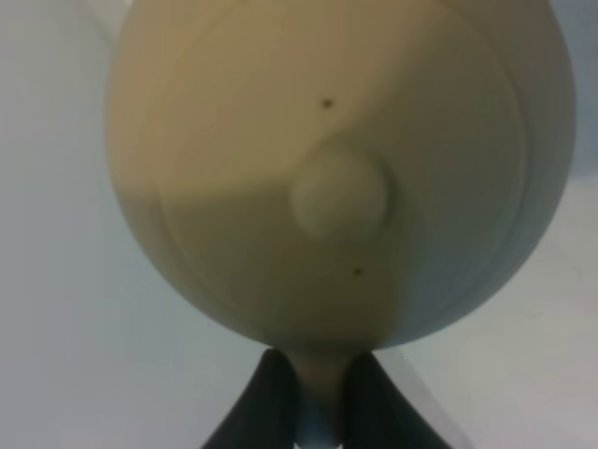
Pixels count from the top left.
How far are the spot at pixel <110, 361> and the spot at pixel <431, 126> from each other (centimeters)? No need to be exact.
33 cm
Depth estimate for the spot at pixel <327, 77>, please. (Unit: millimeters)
88 mm
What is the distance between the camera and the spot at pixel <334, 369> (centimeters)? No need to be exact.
11 cm
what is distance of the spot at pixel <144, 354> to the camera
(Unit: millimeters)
375 mm
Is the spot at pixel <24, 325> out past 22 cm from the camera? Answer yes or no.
yes
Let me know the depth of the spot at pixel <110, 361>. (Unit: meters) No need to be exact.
0.37 m
